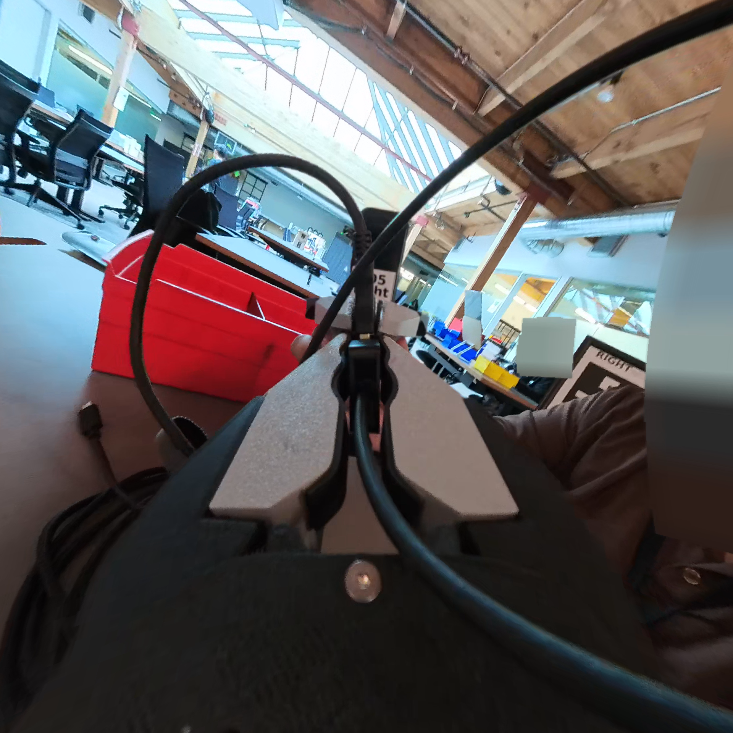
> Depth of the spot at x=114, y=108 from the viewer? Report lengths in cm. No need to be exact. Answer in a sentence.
The distance between the lens and the spot at x=114, y=108 is 496 centimetres.
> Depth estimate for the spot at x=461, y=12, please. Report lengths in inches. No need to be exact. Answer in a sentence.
Measured from the camera, the spot at x=461, y=12 is 115 inches away.
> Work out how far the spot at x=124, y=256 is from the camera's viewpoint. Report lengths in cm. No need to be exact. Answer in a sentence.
In camera coordinates, the spot at x=124, y=256 has a depth of 29 centimetres.
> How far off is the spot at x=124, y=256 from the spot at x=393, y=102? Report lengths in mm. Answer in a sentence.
The direct distance between the spot at x=393, y=102 and the spot at x=124, y=256 works out to 6110 millimetres.
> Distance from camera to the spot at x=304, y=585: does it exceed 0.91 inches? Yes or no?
Yes
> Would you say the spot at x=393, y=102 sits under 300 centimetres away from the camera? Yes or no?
No
